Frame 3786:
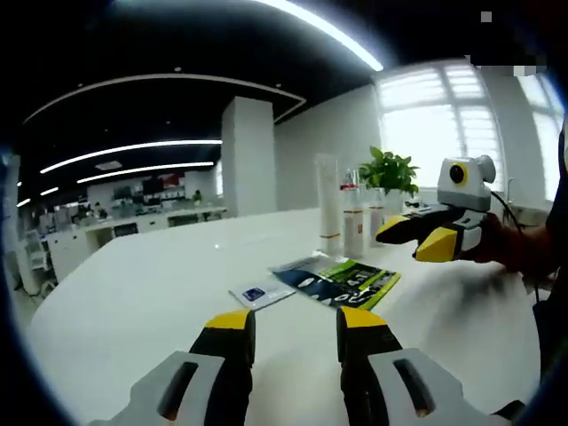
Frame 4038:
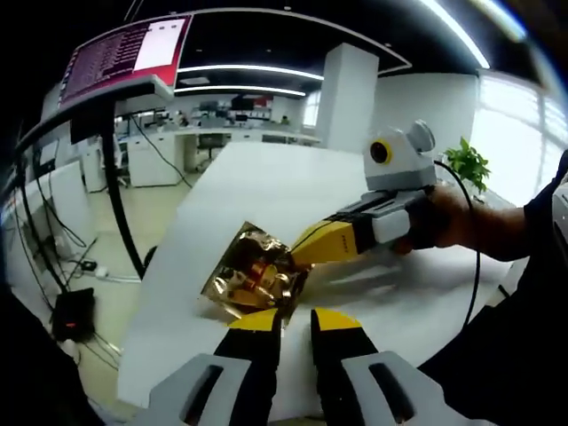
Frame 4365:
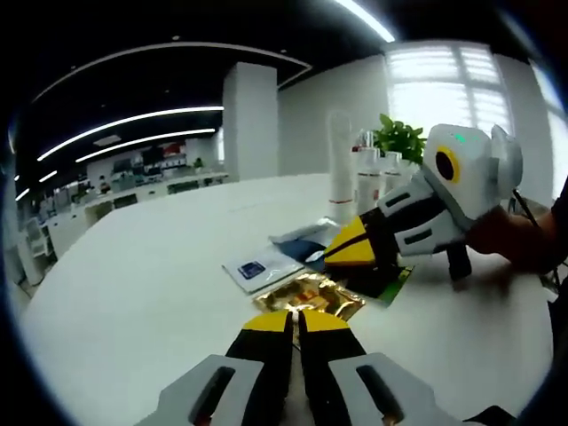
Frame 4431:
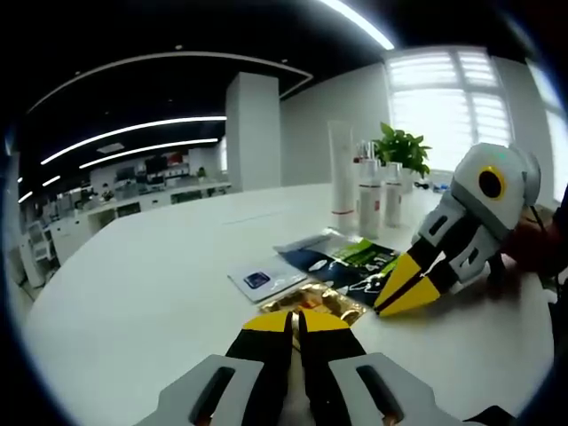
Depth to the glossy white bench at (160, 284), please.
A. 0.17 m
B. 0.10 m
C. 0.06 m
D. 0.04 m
A
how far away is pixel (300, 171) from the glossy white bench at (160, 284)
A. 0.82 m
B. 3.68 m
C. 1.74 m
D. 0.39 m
B
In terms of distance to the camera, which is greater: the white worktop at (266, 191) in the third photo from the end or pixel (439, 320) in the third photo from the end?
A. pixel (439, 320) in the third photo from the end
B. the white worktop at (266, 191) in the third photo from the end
B
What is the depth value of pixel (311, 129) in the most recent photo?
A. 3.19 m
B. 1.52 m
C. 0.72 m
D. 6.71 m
A
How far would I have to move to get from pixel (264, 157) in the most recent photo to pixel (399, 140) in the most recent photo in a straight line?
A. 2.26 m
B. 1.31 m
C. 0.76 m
A
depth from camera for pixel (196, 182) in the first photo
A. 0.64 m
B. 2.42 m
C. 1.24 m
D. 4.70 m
D
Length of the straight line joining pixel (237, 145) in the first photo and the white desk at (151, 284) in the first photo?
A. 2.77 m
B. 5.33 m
A
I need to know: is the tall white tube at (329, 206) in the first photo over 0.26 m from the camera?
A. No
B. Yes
B
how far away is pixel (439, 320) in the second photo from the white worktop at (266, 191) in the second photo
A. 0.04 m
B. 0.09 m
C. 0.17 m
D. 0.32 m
D
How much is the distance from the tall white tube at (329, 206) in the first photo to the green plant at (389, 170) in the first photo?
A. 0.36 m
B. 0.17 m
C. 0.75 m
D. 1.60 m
C
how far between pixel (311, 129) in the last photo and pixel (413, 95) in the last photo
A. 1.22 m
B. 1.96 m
B
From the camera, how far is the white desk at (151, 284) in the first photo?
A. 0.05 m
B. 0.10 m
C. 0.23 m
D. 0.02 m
C
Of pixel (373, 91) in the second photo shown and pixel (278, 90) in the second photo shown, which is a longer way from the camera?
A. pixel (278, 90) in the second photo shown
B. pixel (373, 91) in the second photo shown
A
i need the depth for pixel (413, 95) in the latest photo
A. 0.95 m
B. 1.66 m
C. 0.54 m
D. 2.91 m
B
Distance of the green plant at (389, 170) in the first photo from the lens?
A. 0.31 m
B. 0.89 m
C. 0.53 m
B
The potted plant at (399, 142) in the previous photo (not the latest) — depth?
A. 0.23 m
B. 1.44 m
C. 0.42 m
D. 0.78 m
D
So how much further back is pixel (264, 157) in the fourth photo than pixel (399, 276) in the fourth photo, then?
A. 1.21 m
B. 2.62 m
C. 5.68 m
B
